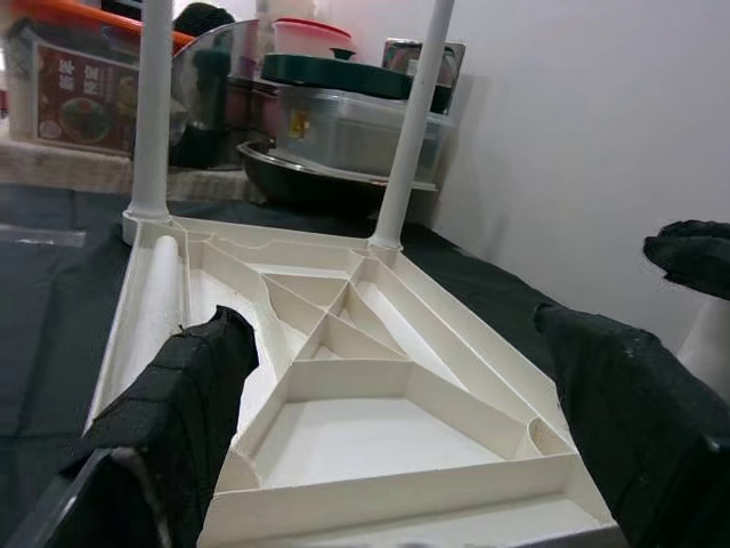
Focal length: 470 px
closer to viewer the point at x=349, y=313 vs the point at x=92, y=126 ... The point at x=349, y=313
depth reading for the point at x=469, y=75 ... 86.9cm
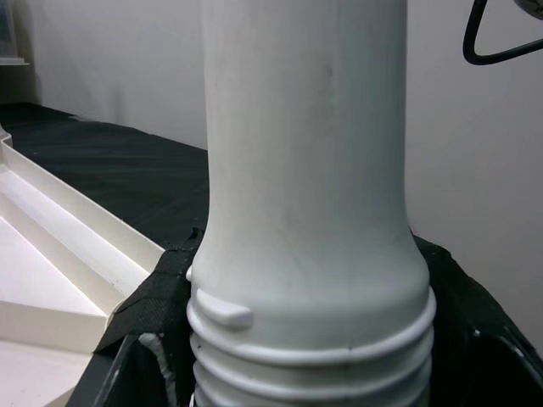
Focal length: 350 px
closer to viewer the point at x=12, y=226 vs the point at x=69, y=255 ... The point at x=69, y=255
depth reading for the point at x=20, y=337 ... 22.0cm
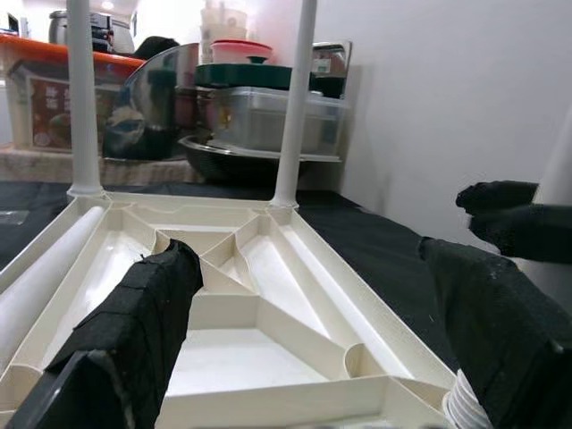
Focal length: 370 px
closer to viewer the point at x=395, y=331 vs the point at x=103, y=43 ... The point at x=395, y=331
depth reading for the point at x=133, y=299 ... 7.0cm
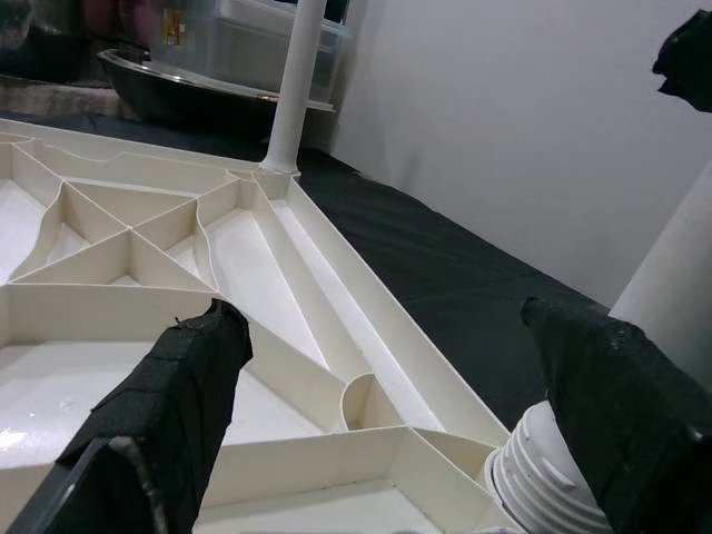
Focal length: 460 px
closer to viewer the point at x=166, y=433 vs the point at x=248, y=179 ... The point at x=166, y=433
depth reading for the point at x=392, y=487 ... 19.9cm
